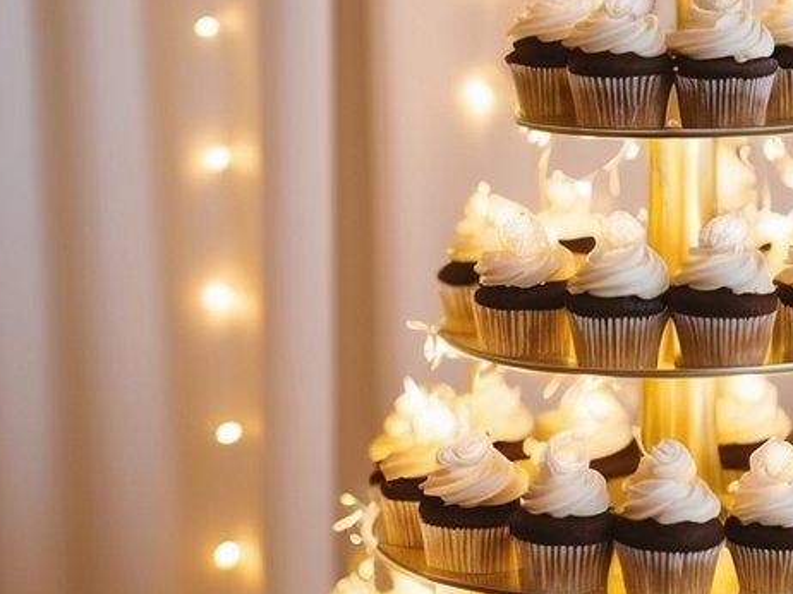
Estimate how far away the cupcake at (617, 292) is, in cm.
207.2
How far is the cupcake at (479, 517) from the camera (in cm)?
212.7
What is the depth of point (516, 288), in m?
2.127
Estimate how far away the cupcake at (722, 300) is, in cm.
206.6
